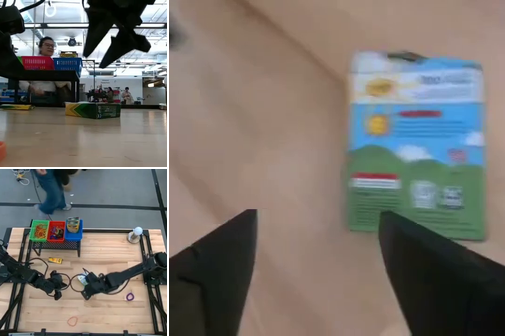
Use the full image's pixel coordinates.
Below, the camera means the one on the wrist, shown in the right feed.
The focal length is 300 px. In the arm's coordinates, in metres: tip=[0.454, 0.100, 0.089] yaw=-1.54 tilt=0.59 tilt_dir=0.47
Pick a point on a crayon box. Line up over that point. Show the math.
Crayon box: at (418, 140)
Spot straight below the gripper: (346, 221)
Offset right in the image ~ 0.041 m
Offset up in the image ~ 0.045 m
Image right, in the arm's axes = (cos(yaw), sin(yaw)) = (cos(-1.54), sin(-1.54)) = (0.031, -1.000)
Image up, in the arm's axes = (-sin(yaw), cos(yaw)) = (1.000, 0.031)
Move = offset right * image right + offset up * image up = 0.041 * (0.031, -1.000) + 0.045 * (1.000, 0.031) = (0.046, -0.040) m
Target = tip + move = (0.454, 0.100) + (0.046, -0.040) = (0.500, 0.060) m
Distance to move = sqrt(0.046**2 + (-0.040)**2) = 0.061 m
Lined up before moving (within 0.02 m)? 0.061 >= 0.02, so no
